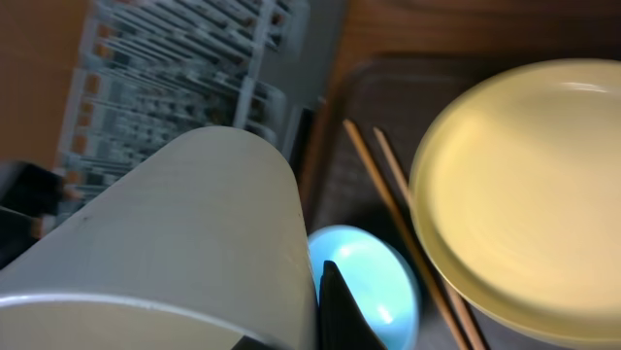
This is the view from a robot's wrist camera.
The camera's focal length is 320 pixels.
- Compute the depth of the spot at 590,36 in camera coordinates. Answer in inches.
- Roughly 9.0 inches from the viewpoint.
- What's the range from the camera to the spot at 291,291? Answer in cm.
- 7.0 centimeters, roughly.
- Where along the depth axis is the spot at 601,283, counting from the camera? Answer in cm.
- 20.5 centimeters.
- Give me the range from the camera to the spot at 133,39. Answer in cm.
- Roughly 58.0 centimeters from the viewpoint.
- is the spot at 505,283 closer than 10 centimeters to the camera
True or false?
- False
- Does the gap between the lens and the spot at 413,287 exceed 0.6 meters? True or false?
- False
